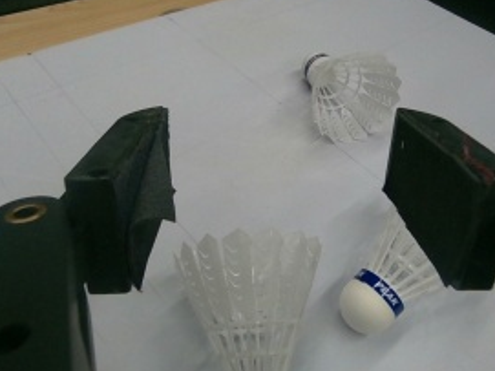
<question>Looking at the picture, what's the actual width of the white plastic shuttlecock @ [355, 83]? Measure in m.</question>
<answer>roughly 0.057 m</answer>
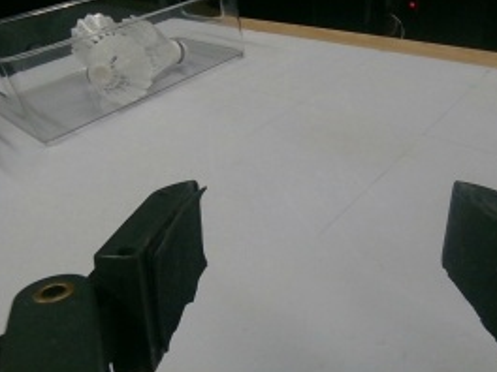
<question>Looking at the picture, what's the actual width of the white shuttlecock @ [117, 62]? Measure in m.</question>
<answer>roughly 0.059 m</answer>
